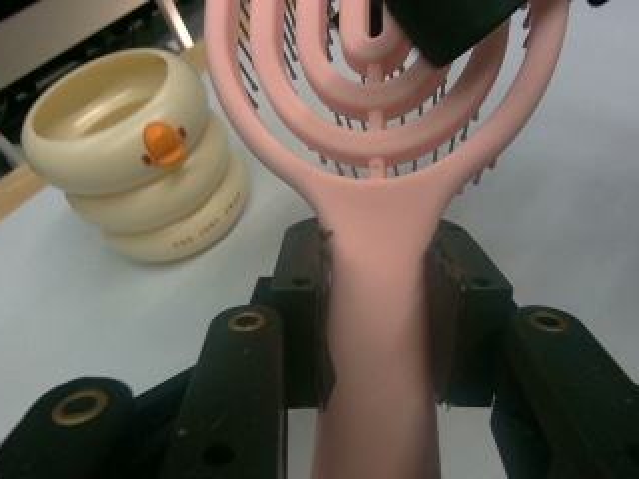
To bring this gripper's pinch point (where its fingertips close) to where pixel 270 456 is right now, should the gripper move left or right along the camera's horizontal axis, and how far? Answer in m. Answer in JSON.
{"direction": "left", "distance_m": 0.018}

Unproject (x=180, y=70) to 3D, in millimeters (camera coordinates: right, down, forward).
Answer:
(-76, -92, 239)

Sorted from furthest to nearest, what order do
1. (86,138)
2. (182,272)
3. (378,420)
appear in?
(182,272) > (86,138) > (378,420)

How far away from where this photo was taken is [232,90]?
9.3 centimetres

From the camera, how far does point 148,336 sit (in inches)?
10.01

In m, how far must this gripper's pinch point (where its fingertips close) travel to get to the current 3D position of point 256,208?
0.194

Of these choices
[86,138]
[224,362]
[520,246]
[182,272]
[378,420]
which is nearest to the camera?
[224,362]

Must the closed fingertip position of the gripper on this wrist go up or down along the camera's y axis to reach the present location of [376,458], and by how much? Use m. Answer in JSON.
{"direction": "down", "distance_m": 0.034}

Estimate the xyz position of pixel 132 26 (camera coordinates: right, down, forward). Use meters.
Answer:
(-0.748, -0.854, 1.752)

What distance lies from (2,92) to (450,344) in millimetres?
1835

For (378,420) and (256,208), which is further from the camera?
(256,208)

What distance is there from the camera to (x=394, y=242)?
0.092 metres

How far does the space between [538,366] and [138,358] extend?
0.769 ft

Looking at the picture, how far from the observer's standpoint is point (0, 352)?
27.2 centimetres

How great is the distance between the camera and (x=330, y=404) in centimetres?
8.7

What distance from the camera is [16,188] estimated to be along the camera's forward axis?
410 millimetres

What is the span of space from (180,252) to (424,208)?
0.209 m

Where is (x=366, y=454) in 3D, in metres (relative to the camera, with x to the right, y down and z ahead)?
(0.009, 0.041, 0.083)

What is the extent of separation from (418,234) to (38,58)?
180.9 cm

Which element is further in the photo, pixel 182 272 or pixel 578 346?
pixel 182 272

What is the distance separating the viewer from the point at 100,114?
0.270 m

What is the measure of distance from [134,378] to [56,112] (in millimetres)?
159

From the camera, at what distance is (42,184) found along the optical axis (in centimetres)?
39.9

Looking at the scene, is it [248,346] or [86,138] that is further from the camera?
[86,138]

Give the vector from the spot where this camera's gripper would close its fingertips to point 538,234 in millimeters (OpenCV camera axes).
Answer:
(109, -10, 124)

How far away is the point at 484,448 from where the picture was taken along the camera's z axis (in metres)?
0.182

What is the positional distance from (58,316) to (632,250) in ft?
1.104
